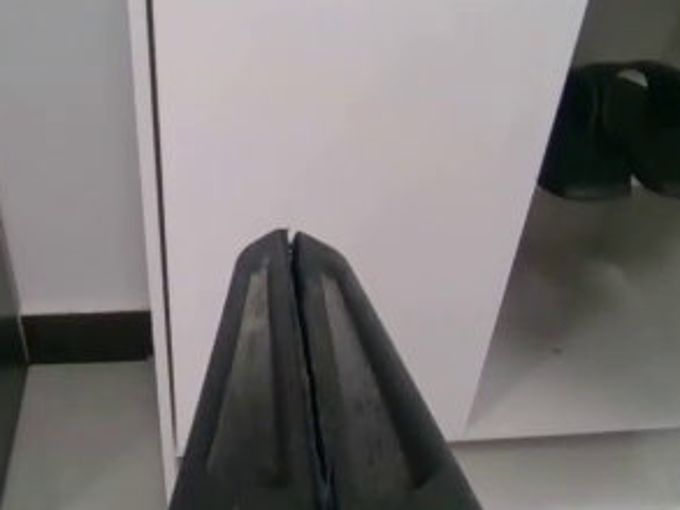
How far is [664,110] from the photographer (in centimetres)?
65.9

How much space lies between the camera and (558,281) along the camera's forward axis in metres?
0.846

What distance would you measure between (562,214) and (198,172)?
1.744 feet

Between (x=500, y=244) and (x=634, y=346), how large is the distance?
30.5cm

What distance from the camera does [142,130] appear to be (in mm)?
438

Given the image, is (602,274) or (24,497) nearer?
(24,497)

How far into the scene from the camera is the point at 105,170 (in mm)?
740

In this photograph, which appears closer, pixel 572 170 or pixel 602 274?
pixel 572 170

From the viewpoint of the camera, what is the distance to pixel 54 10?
0.646 meters

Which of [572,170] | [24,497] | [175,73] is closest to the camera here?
[175,73]

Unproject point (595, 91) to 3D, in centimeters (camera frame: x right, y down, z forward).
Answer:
(20.1, -13.1, 66.5)

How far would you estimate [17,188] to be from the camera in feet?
2.399

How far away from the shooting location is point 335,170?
1.578ft

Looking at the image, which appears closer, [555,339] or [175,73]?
[175,73]

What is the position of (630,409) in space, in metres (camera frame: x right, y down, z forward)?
(0.250, 0.136, 0.717)

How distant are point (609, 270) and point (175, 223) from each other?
0.551 metres

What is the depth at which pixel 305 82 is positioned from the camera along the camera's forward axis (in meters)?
0.442

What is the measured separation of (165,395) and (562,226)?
51.0 cm

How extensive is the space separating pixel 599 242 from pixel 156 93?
23.97 inches

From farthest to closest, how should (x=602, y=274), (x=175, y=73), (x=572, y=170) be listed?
(x=602, y=274) > (x=572, y=170) > (x=175, y=73)

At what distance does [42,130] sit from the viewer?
70.5 cm

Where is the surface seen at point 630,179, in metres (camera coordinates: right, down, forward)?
(0.202, -0.053, 0.587)

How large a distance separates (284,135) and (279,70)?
0.132 feet
